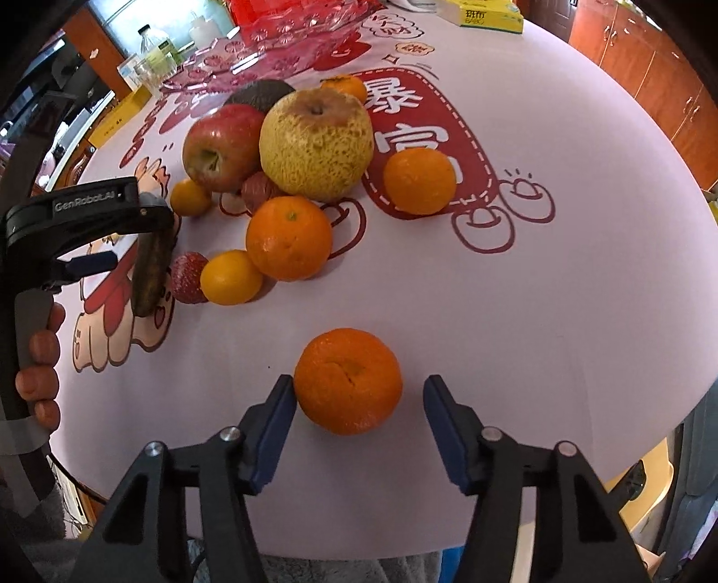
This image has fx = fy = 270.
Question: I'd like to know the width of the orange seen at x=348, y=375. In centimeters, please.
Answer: Around 4.2cm across.

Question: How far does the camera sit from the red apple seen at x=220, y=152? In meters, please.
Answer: Its depth is about 0.128m.

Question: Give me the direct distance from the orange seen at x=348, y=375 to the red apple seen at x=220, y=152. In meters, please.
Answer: roughly 0.144m

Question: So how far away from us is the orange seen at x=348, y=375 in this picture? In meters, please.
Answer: Roughly 0.095m.

